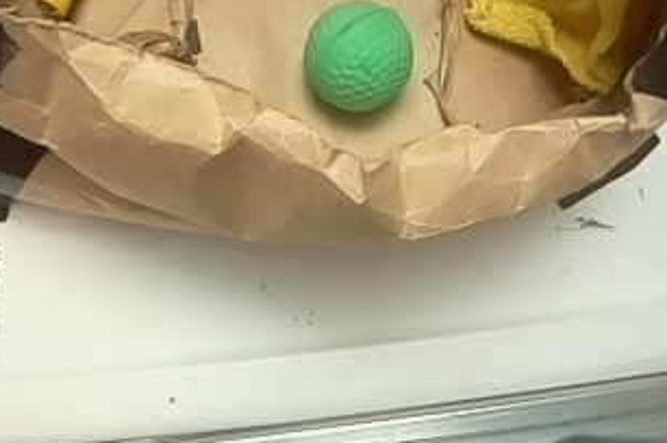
Could you tell me the width of the green ball? Roughly is fine. Say it as you would aloud.

four centimetres

